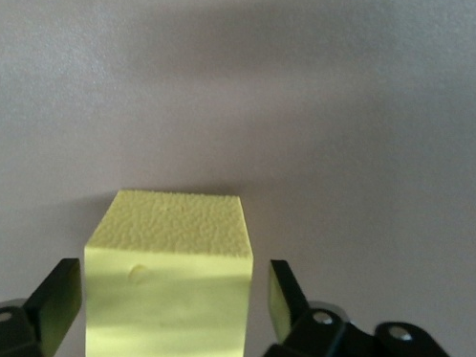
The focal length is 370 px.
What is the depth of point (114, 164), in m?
0.186
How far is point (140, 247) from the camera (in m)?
0.132
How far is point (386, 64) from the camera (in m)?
0.173
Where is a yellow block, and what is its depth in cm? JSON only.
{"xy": [169, 260], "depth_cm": 13.0}
